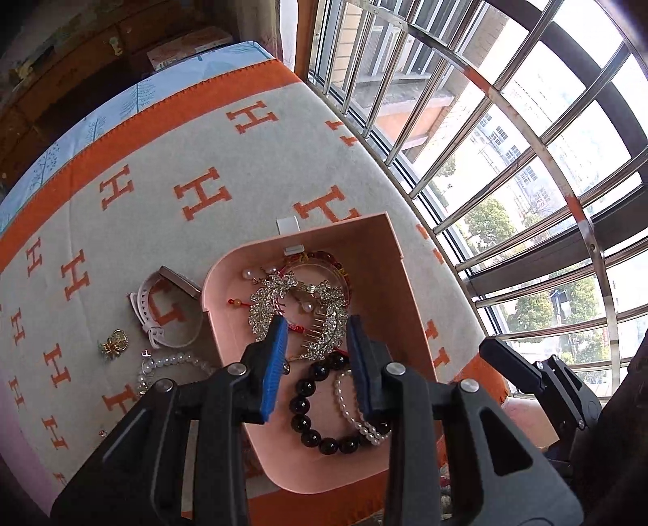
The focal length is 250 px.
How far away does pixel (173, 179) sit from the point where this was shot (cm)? Roughly 21 cm
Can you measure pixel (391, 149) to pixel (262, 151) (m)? Roughly 0.50 m
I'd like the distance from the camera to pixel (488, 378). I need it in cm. Roughly 19 cm
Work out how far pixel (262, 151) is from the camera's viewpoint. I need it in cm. Roughly 23 cm
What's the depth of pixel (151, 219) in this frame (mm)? Roughly 198 mm
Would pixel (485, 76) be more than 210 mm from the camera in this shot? Yep
